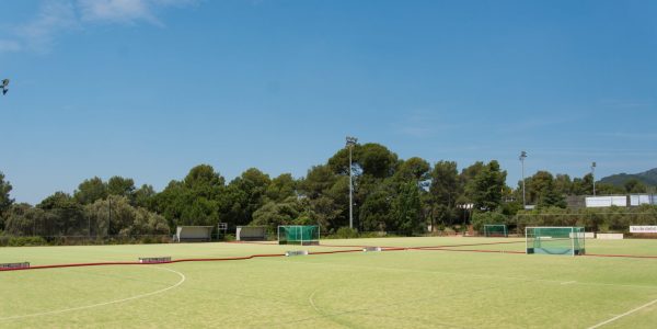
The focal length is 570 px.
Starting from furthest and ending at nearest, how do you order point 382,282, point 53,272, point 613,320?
point 53,272 > point 382,282 > point 613,320

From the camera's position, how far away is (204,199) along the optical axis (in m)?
75.2

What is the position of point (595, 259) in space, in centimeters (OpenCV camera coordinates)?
(1312, 466, 2798)

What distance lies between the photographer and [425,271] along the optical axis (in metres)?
20.5

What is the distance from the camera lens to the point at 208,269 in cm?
2142

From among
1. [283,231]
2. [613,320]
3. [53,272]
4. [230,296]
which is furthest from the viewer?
[283,231]

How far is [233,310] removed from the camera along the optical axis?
11148 millimetres

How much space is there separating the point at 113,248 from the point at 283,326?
3778 cm

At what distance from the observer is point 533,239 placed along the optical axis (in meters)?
38.3

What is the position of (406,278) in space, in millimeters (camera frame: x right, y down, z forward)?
(2467, 3571, 17922)

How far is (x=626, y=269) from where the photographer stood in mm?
21906

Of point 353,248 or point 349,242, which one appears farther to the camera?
point 349,242

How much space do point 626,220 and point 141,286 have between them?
67329mm

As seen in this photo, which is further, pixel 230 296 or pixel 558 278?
pixel 558 278

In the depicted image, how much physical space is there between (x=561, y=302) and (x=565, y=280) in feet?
17.6

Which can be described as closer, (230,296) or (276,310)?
(276,310)

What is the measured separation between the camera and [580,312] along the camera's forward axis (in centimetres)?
1117

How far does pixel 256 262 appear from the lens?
25.3m

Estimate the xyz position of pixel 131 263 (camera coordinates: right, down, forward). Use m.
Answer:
(-8.21, 4.14, 23.75)

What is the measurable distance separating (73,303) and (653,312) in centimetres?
1191

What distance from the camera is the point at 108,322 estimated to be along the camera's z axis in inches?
387

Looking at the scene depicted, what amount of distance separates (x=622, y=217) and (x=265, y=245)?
151 feet

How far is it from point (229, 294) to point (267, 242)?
4042cm
